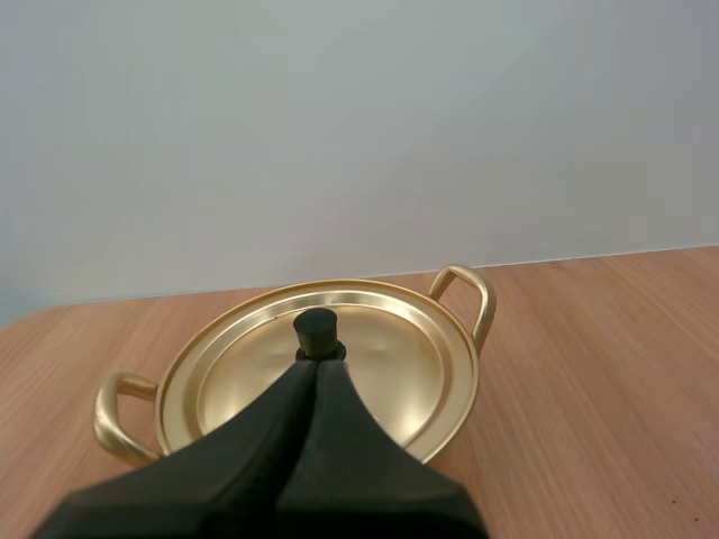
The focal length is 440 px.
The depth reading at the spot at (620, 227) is 17.0 inches.
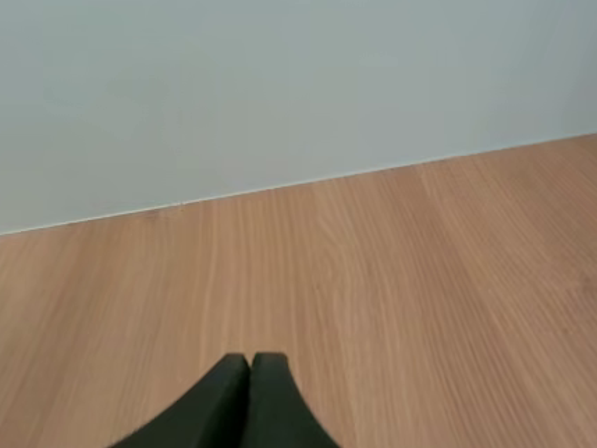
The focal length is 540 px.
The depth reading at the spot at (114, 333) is 12.9 inches.
